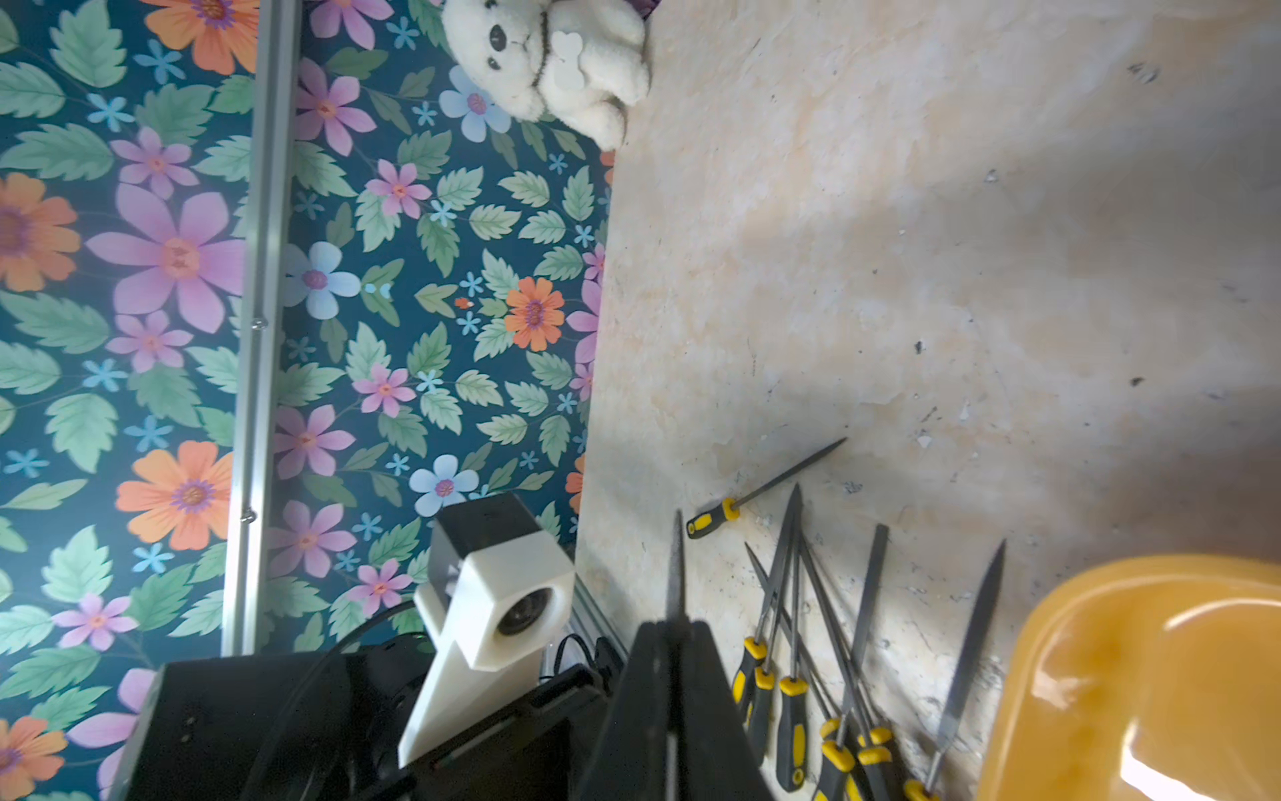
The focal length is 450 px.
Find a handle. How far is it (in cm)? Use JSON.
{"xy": [789, 746], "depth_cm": 28.0}
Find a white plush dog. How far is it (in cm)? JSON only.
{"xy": [554, 57], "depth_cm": 50.8}
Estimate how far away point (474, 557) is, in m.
0.121
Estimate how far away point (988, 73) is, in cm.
22.2
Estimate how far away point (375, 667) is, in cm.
20.3
